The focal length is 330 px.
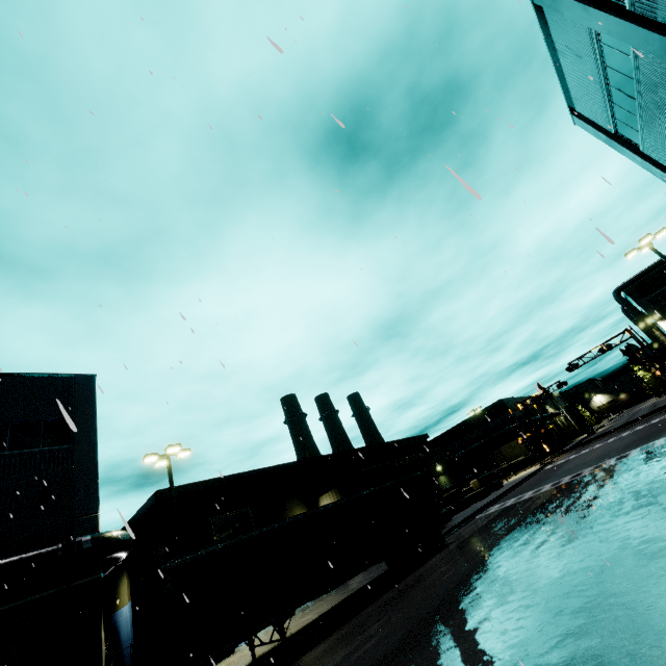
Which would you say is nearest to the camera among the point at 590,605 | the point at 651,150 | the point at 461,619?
the point at 590,605

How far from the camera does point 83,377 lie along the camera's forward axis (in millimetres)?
18562

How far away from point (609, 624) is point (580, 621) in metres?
0.56

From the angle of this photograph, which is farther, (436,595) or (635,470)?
(635,470)

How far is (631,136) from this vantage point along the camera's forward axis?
49.1 ft

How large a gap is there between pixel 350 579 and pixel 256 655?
1007cm

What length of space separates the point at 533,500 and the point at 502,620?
16641 mm

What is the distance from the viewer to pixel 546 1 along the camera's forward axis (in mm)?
11375

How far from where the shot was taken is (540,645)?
5.40 metres

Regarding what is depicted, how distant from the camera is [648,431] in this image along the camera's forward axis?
27.1m

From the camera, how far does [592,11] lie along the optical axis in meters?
10.0

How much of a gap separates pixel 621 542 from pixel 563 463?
32.6 metres

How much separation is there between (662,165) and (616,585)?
1703 cm

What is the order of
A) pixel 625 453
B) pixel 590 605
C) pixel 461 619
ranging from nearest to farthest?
pixel 590 605, pixel 461 619, pixel 625 453

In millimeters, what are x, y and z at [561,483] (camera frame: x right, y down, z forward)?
(14844, 9772, 21641)

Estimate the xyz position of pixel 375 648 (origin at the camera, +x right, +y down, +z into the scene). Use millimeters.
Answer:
(1094, 8195, 8641)

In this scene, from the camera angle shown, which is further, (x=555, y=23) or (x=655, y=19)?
(x=555, y=23)

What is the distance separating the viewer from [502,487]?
121 feet

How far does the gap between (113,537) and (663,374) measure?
165ft

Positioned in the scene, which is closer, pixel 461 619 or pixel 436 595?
pixel 461 619

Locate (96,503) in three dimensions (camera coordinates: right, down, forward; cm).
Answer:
(-1101, 791, 1548)

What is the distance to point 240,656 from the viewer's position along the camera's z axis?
1407 centimetres

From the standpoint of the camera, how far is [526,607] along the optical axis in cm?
696
